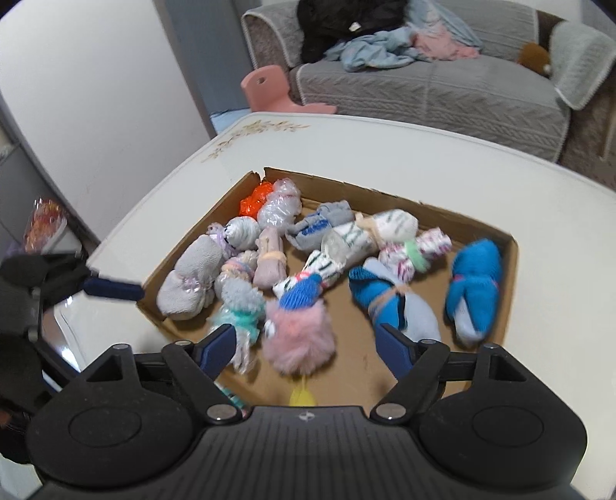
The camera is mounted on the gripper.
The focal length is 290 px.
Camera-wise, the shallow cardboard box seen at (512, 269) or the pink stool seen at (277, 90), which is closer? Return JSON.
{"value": "shallow cardboard box"}
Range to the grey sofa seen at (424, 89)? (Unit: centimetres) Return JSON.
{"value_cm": 84}
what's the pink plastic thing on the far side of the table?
a small chair
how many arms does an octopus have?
an octopus has eight arms.
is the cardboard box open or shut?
open
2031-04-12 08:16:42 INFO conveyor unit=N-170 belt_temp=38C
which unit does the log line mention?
the log line mentions unit N-170.
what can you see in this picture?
a box of wrapped bundles, a white table, a sofa with clothes, a pink chair and a black gripper
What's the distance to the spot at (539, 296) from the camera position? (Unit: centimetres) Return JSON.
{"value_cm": 22}
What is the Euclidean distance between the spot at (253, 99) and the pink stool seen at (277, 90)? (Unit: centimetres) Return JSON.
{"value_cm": 17}
